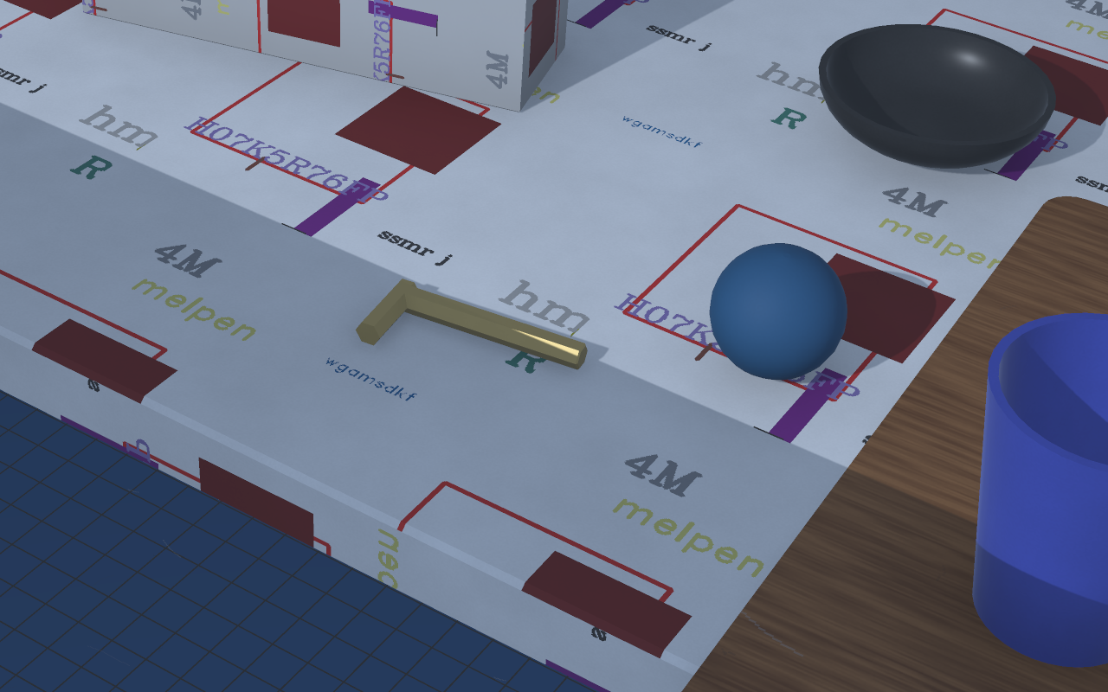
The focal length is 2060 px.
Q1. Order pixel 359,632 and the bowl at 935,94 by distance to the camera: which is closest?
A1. bowl at 935,94

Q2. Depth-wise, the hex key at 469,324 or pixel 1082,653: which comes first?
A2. pixel 1082,653

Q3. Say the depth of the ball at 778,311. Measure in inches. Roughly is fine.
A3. 26

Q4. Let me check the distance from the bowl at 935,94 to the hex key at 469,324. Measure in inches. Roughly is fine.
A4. 10

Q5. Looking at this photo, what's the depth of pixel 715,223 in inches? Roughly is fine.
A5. 30

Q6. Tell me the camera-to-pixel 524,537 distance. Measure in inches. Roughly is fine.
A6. 25

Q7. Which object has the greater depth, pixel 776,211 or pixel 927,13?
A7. pixel 927,13

